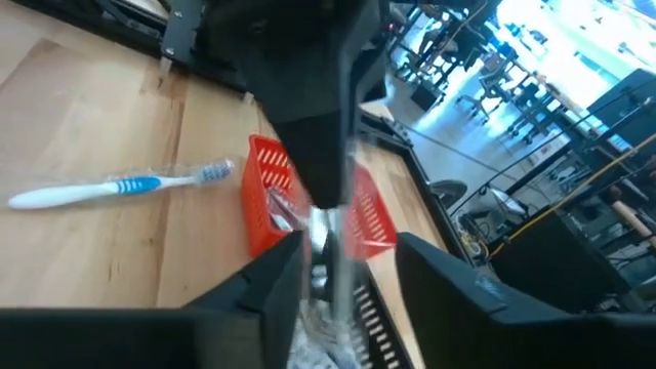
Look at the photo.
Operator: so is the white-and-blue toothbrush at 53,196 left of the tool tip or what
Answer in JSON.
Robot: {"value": true}
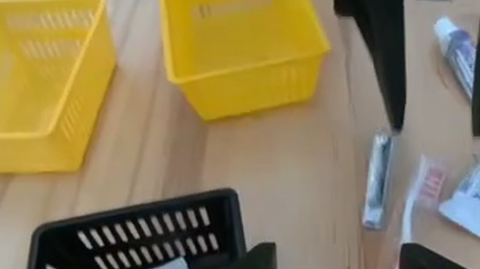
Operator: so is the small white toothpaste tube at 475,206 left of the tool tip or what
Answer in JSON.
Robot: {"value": false}
